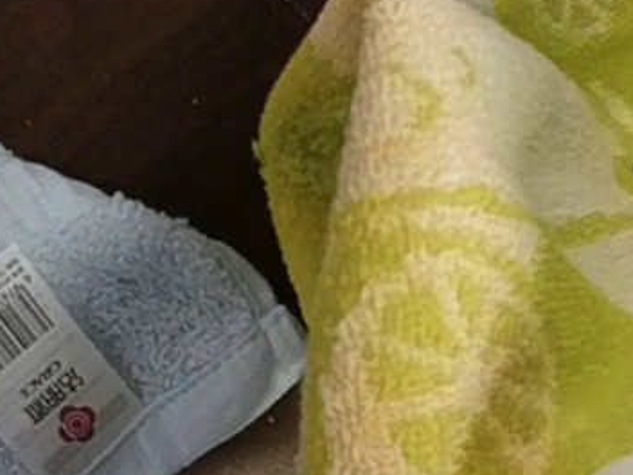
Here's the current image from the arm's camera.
range to the surface at <106, 425>: 12.5 centimetres.
the surface at <110, 11> distance to camera: 13.6 centimetres.
true distance the surface at <110, 11> to the surface at <515, 461>: 13.1 centimetres.
the surface at <459, 85> depth from viewpoint: 8.7 centimetres.
the surface at <452, 387> observed depth: 7.3 centimetres.
straight-line distance the surface at <459, 85> to the surface at <90, 155>: 9.0 centimetres.
the surface at <515, 461> observed depth: 6.8 centimetres.
